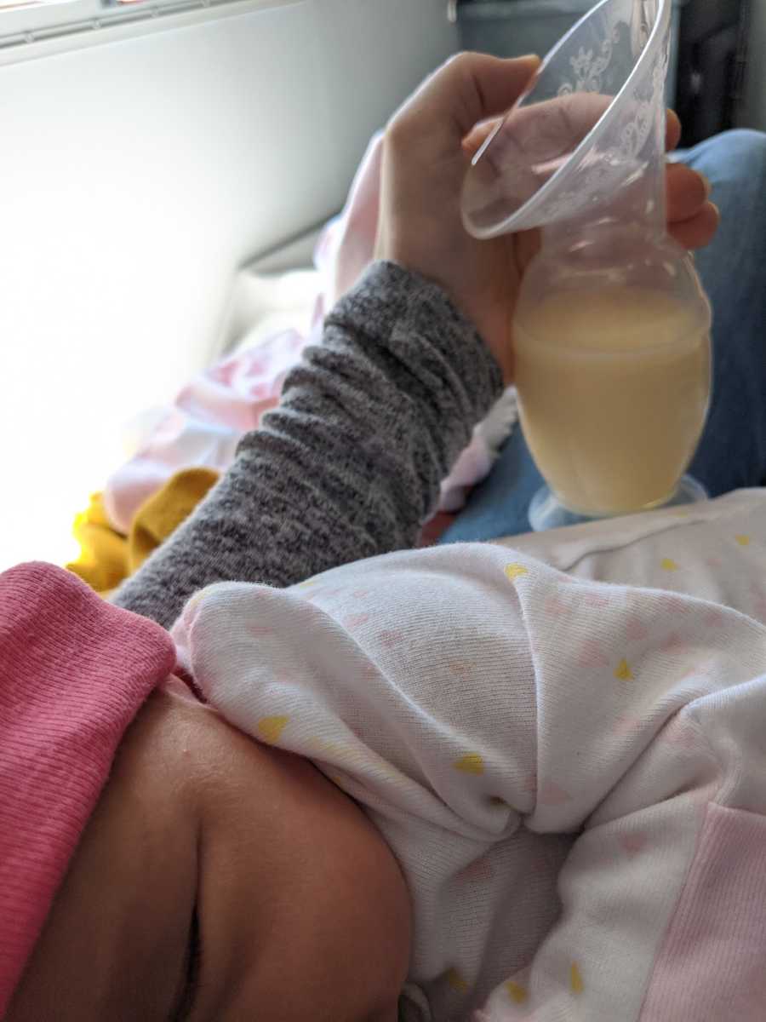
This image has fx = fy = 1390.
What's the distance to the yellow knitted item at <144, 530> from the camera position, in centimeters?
83 cm
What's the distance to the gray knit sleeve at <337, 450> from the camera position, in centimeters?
69 cm
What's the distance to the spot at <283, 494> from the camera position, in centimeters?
67 cm
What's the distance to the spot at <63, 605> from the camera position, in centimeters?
53 cm
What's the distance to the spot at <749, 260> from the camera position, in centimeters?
81 cm
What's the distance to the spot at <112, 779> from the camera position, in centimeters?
50 cm
